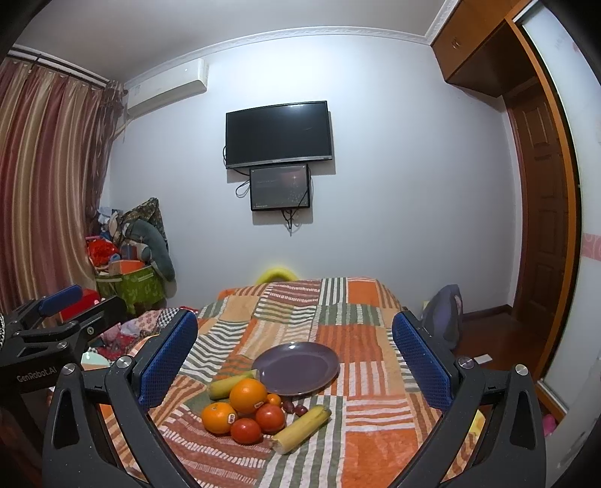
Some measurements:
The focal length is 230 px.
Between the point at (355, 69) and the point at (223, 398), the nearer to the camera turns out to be the point at (223, 398).
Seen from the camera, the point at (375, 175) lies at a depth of 1.5 metres.
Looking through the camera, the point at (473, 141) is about 1.3 metres away.
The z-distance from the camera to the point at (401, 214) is 1.5 metres.
